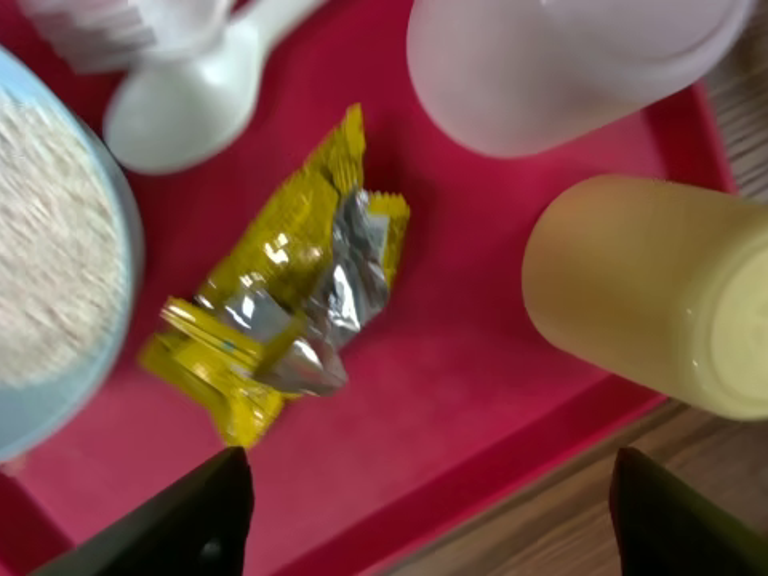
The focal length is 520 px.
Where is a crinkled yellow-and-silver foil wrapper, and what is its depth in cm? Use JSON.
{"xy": [277, 341], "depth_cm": 14.2}
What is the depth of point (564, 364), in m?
0.218
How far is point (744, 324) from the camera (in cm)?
12.8
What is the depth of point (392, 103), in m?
0.182
